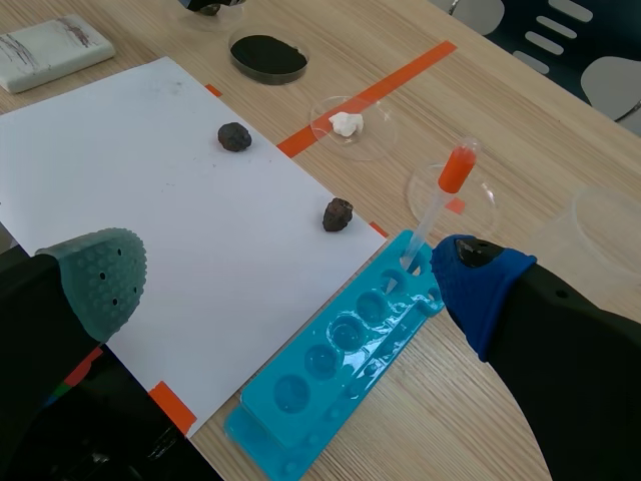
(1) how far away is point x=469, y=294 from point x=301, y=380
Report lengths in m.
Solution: 0.160 m
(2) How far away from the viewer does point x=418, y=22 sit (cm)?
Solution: 55.0 cm
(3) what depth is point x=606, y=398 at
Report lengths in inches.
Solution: 2.6 in
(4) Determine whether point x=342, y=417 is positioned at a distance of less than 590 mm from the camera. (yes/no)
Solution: Yes
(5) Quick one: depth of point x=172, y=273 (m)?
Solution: 0.298 m
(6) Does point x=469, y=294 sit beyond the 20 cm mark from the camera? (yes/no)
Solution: No
